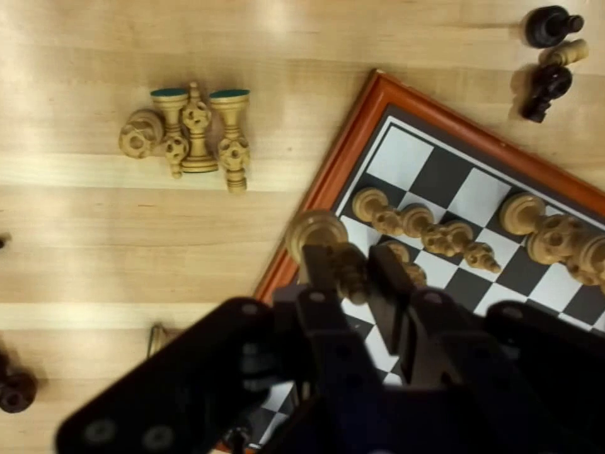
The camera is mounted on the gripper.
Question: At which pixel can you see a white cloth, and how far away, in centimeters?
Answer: I can't answer that: there isn't a white cloth in the photo.

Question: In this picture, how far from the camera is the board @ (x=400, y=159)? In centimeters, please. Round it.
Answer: approximately 37cm

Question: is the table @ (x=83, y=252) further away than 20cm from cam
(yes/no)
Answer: yes

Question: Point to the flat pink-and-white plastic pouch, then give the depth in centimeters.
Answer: I can't find the flat pink-and-white plastic pouch in this picture.

